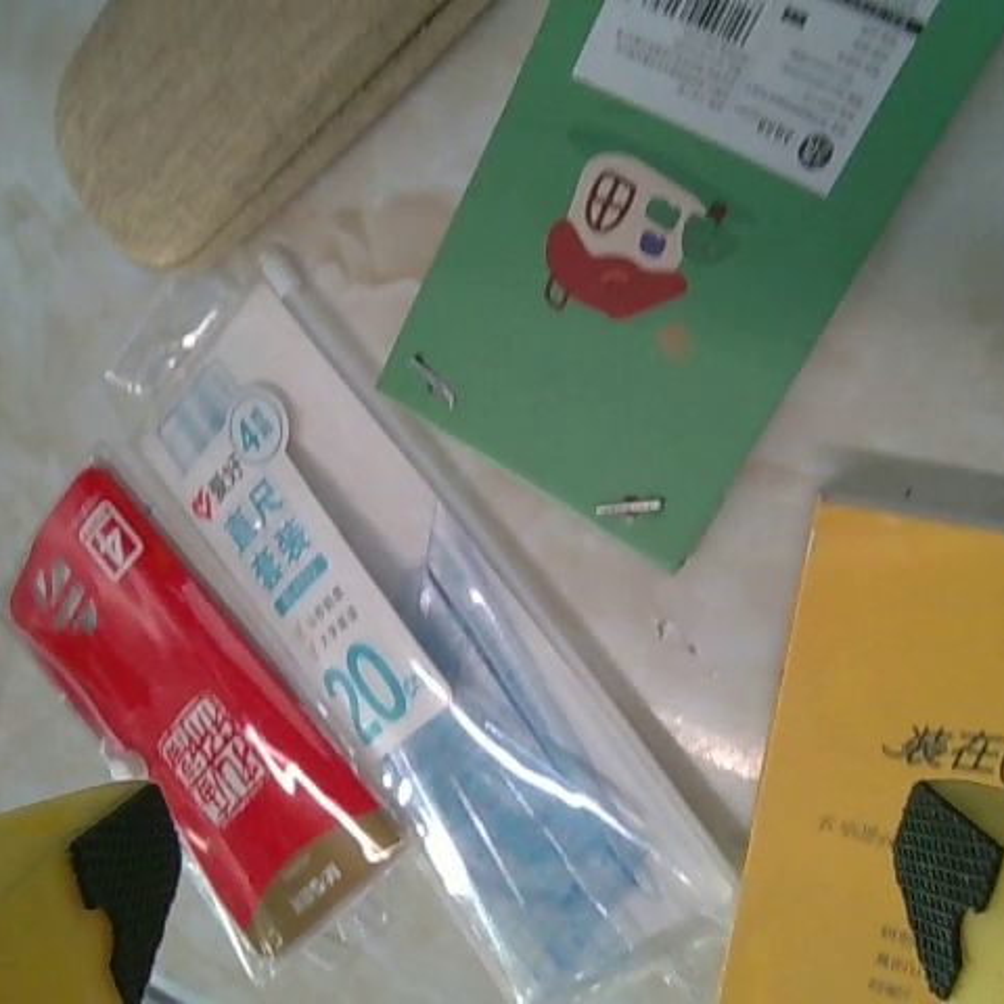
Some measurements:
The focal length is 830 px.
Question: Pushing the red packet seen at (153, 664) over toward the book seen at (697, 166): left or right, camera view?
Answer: right

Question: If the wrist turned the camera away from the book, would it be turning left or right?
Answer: left

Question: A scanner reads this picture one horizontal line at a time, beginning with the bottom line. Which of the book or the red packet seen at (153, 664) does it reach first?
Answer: the red packet

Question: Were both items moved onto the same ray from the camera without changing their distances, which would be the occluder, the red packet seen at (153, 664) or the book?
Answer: the book

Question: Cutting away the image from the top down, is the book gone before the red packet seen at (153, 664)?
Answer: yes

